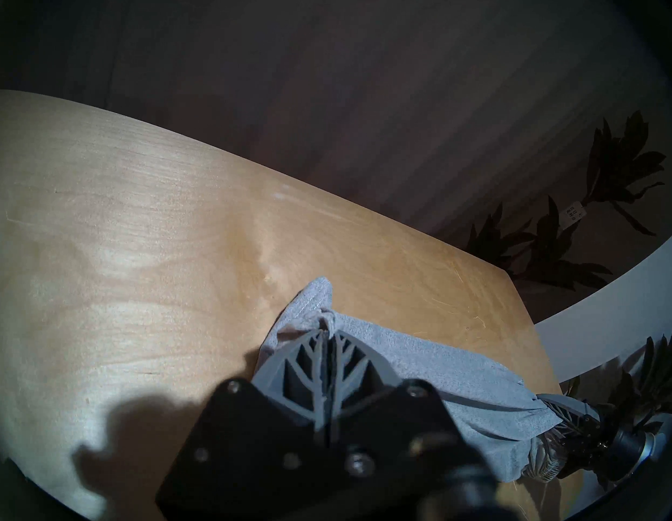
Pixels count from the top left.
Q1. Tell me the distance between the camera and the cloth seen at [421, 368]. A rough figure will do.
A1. Roughly 26 cm.

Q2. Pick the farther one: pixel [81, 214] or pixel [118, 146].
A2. Pixel [118, 146].

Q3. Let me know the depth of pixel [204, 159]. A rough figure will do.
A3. Roughly 26 cm.

